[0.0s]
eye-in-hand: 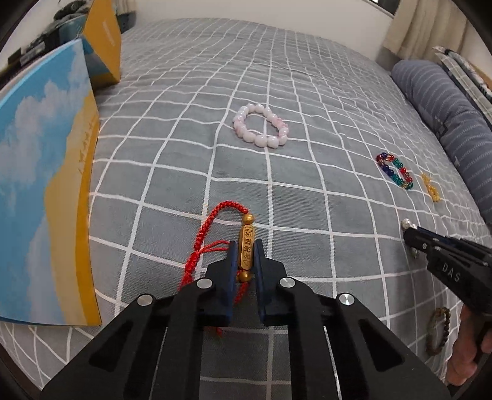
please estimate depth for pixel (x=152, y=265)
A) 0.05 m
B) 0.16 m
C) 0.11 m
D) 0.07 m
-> C
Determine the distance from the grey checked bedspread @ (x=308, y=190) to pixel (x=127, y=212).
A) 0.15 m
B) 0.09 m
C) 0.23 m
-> A
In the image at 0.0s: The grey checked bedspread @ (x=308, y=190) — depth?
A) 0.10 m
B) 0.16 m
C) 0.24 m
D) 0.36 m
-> B
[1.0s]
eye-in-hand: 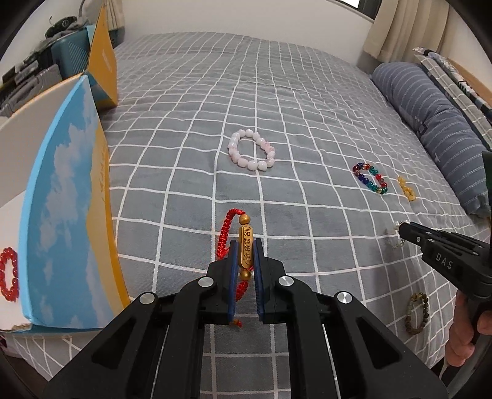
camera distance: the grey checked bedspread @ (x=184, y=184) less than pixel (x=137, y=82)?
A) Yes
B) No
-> A
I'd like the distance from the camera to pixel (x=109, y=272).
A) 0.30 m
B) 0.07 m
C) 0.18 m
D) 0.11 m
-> D
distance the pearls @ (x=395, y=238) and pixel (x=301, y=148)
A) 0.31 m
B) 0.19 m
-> B
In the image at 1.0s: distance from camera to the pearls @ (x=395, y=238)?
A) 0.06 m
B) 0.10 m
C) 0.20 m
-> C
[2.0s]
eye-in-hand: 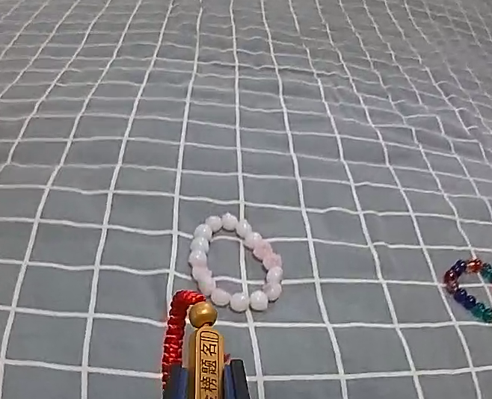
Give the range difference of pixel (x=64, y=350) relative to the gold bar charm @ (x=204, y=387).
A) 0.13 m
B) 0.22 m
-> A
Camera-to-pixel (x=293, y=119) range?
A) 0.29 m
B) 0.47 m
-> B
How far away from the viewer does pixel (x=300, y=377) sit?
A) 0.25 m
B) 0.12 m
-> A
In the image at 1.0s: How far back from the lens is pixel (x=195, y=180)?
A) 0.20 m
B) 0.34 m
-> A
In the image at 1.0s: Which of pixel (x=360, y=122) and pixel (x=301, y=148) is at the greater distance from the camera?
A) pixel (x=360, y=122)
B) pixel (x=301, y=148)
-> A
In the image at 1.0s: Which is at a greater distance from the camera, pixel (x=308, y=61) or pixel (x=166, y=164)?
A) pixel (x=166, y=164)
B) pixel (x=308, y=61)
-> B
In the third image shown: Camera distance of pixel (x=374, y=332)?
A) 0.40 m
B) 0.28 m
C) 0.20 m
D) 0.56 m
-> B
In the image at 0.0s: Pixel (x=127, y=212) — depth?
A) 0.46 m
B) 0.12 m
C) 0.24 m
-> B
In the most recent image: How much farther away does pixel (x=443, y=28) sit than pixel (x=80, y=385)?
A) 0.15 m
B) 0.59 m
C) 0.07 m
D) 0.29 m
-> B
